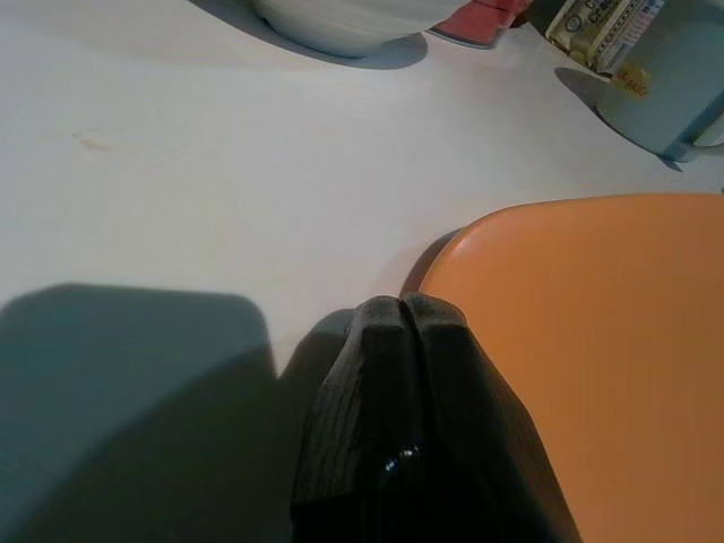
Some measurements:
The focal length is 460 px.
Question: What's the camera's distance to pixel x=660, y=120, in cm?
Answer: 29.7 centimeters

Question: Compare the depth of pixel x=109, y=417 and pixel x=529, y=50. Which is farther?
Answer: pixel x=529, y=50

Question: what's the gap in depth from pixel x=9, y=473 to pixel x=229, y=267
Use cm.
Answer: 4.5 centimeters

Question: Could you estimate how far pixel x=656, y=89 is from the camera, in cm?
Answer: 29.0 centimeters

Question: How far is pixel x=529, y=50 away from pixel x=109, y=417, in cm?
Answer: 42.7 centimeters

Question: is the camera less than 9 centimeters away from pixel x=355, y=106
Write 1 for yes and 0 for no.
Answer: 0

